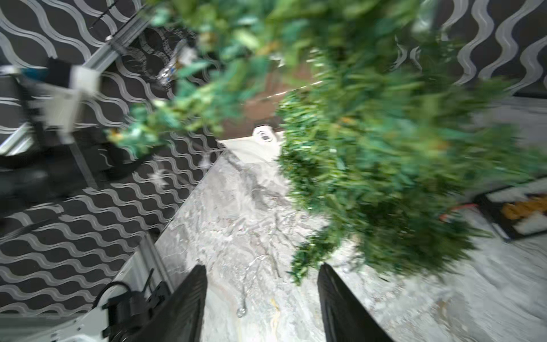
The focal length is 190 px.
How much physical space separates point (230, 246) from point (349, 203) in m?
0.419

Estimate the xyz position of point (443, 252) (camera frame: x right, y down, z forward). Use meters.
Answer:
(0.120, 0.053, 0.128)

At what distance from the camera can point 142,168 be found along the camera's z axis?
1.950 feet

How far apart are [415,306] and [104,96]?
74.9 centimetres

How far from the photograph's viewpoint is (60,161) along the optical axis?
0.218m

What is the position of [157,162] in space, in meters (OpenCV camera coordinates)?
(-0.349, -0.017, 0.616)

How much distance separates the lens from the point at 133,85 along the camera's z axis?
51.0 cm

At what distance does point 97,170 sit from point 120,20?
16.24 inches

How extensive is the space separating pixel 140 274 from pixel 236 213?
35.6 centimetres

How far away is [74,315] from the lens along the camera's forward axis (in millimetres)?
588

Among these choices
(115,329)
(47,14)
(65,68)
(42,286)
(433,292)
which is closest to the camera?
(65,68)

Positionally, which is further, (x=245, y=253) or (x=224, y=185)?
(x=224, y=185)

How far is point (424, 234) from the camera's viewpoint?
0.433 ft

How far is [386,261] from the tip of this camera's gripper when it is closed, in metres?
0.100

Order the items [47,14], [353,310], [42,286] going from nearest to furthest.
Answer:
[353,310] < [47,14] < [42,286]

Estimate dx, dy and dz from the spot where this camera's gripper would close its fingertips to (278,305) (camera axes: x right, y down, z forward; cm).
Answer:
(2.5, 20.0, 27.8)

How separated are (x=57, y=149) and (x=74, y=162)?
0.82 inches

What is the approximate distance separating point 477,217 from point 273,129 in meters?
0.368

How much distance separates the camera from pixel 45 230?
48.4cm

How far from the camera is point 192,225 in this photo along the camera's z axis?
593 mm

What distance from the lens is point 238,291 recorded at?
42.3cm

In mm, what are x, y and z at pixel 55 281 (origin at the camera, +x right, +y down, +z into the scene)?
(-584, 296, 531)

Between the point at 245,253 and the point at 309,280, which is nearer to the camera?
the point at 309,280

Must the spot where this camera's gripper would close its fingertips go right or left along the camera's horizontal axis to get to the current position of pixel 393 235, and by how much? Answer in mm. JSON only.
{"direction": "right", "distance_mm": 91}

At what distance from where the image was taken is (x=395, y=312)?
0.293m

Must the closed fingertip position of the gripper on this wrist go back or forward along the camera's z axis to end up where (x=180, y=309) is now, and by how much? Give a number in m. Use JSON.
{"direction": "back", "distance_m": 0.031}

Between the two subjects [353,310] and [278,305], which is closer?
[353,310]
